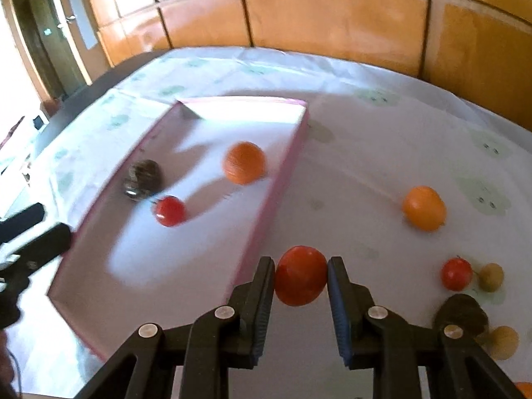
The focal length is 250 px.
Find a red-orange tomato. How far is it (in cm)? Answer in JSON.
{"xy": [299, 283], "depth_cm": 11.1}
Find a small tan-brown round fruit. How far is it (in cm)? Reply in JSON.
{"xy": [490, 278], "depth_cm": 14.9}
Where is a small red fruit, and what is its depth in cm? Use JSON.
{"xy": [456, 272], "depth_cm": 15.4}
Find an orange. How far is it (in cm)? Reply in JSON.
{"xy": [424, 206], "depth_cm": 18.3}
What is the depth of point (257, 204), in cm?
21.8
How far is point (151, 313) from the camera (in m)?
0.161
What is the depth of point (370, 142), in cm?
26.2
